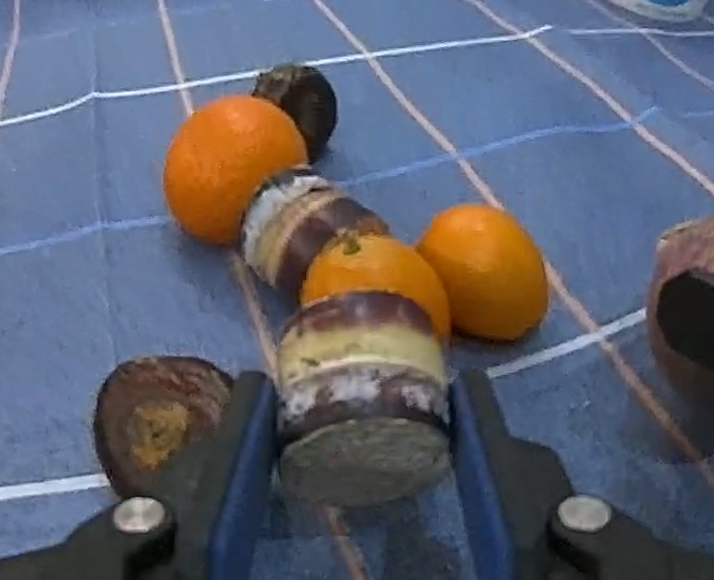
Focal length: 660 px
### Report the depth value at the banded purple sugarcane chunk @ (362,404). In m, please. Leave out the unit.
0.108

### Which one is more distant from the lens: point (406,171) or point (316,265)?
point (406,171)

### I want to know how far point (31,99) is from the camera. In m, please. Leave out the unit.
0.269

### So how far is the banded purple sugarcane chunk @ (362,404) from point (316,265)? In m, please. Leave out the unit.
0.056

